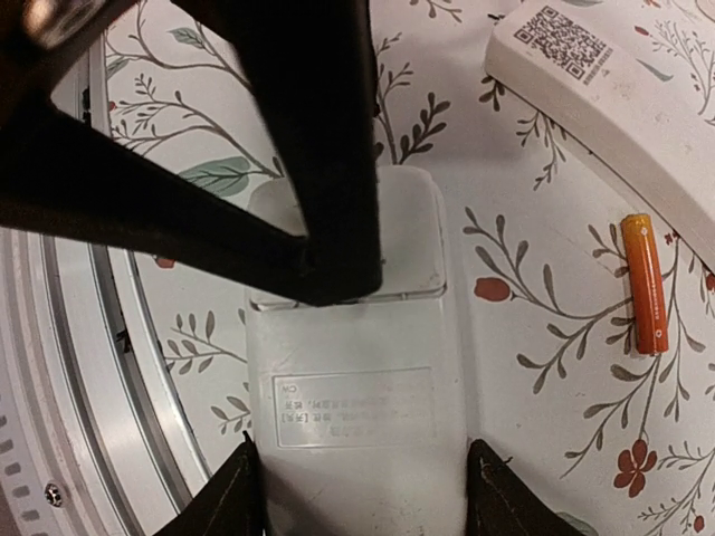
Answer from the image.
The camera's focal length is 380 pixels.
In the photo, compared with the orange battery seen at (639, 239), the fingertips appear lower.
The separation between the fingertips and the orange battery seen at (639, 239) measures 10.5 cm.
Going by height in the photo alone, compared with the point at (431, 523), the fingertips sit higher.
